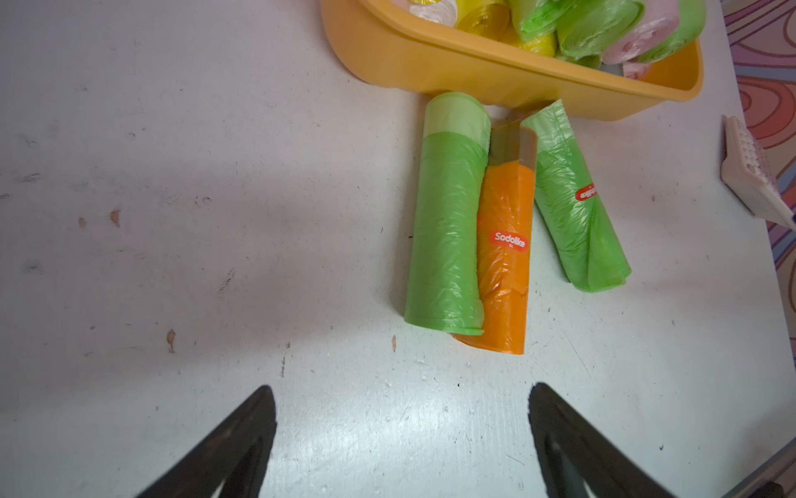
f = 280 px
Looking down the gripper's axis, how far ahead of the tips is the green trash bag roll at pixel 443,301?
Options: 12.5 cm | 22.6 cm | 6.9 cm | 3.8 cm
6.9 cm

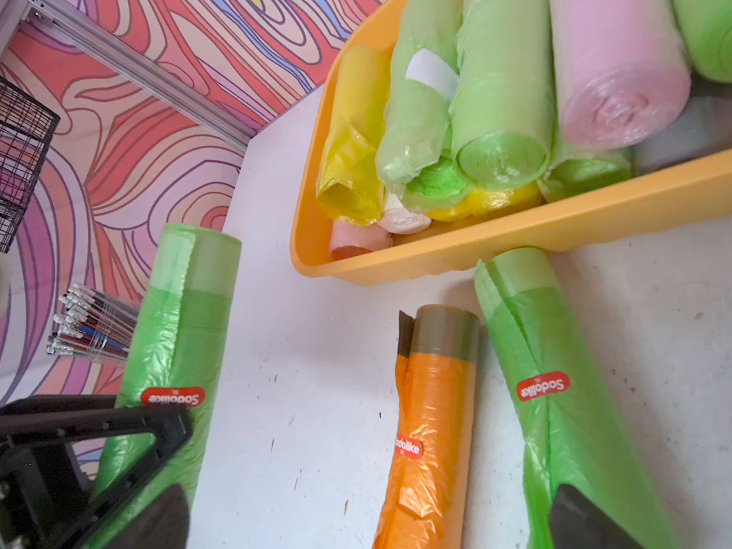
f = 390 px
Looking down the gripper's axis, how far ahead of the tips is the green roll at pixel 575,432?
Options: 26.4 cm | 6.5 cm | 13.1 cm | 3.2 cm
6.5 cm

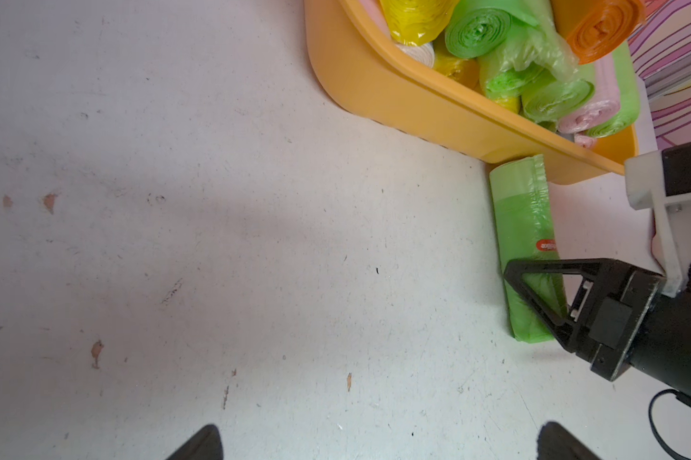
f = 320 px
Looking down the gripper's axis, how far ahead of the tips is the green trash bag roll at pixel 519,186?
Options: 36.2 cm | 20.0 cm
20.0 cm

